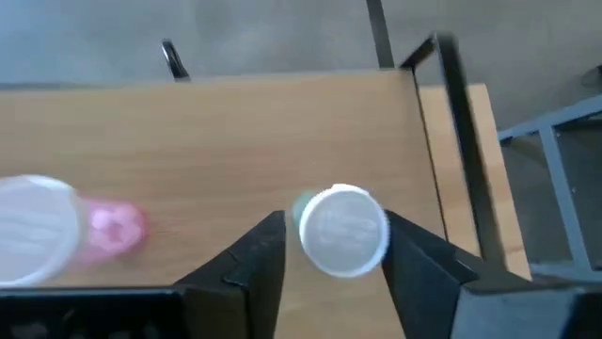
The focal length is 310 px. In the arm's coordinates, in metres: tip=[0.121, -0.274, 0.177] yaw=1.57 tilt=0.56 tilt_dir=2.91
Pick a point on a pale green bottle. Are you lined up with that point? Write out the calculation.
Pale green bottle: pixel (340, 229)
Where the gripper would land: (336, 221)
Gap right in the image ~ -0.004 m
Gap up in the image ~ -0.002 m
Image right, in the arm's axes = (cos(yaw), sin(yaw)) = (cos(1.57), sin(1.57)) = (0.001, 1.000)
Image up, in the arm's axes = (-sin(yaw), cos(yaw)) = (-1.000, 0.001)
Move = gap right * image right + gap up * image up = -0.004 * (0.001, 1.000) + (-0.002) * (-1.000, 0.001) = (0.002, -0.004) m
New position = tip + move = (0.121, -0.274) + (0.002, -0.004) = (0.123, -0.278) m
Length of the move = sqrt(0.002**2 + (-0.004)**2) = 0.004 m
Lined up (within 0.02 m)? 0.004 < 0.02, so yes
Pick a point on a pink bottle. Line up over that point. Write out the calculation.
Pink bottle: pixel (47, 234)
Where the gripper would land: (336, 221)
Gap right in the image ~ -0.079 m
Gap up in the image ~ -0.004 m
Image right, in the arm's axes = (cos(yaw), sin(yaw)) = (cos(1.57), sin(1.57)) = (0.001, 1.000)
Image up, in the arm's axes = (-sin(yaw), cos(yaw)) = (-1.000, 0.001)
Move = gap right * image right + gap up * image up = -0.079 * (0.001, 1.000) + (-0.004) * (-1.000, 0.001) = (0.004, -0.079) m
New position = tip + move = (0.121, -0.274) + (0.004, -0.079) = (0.125, -0.353) m
Length of the move = sqrt(0.004**2 + (-0.079)**2) = 0.079 m
Lined up to begin with (within 0.02 m)? 0.079 >= 0.02, so no
